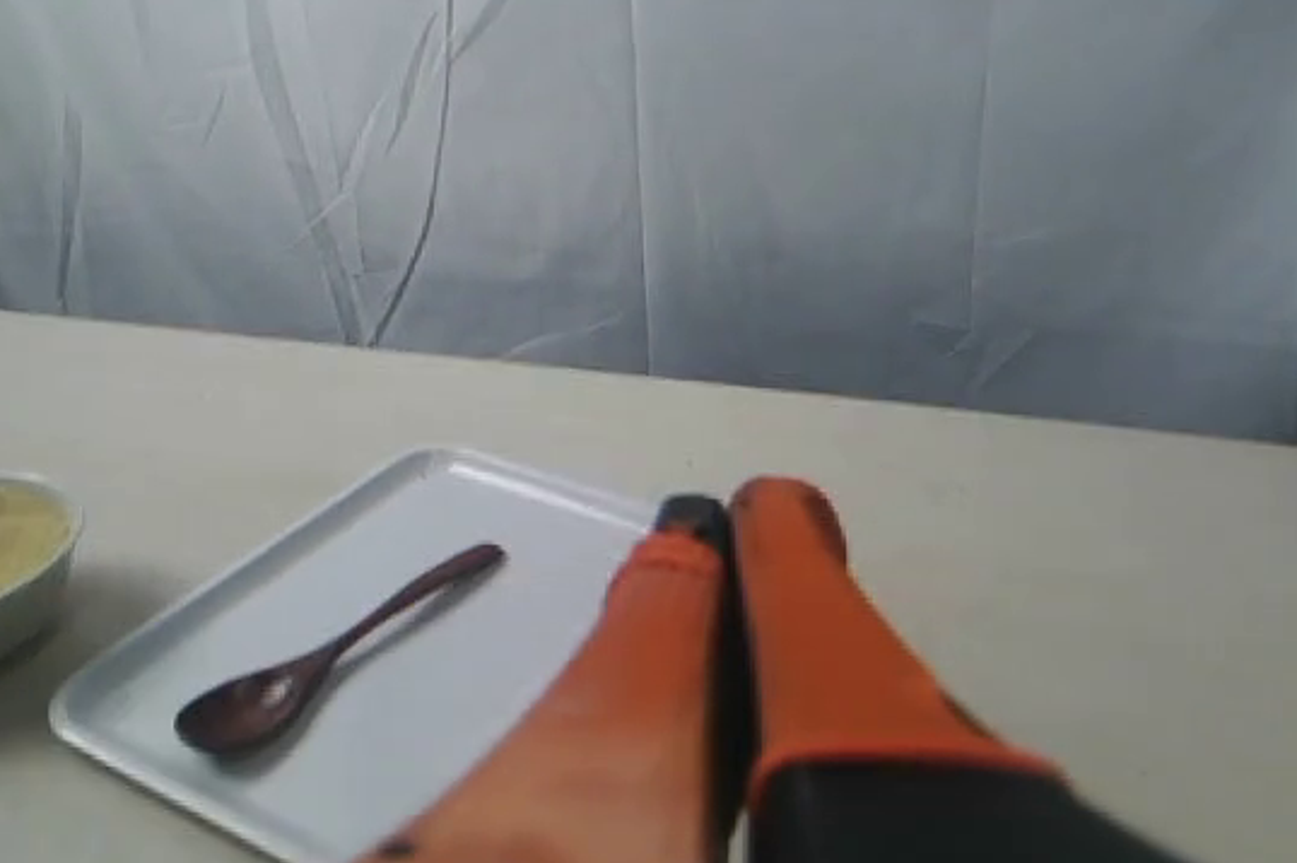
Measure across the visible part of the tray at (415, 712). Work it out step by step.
Physical span ≈ 25.6 cm
Opposite edges: (164, 798), (615, 497)
Span in pixels = √((615 − 164)² + (798 − 497)²) = 542 px
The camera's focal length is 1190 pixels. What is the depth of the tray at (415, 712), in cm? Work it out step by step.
Depth = focal length × physical span ÷ span in pixels = 1190 × 25.6 ÷ 542 = 56.2 cm
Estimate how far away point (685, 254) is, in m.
0.886
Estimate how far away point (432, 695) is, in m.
0.529
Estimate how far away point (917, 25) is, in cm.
77.7
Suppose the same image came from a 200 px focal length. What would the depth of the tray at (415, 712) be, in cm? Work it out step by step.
Depth = focal length × physical span ÷ span in pixels = 200 × 25.6 ÷ 542 = 9.4 cm
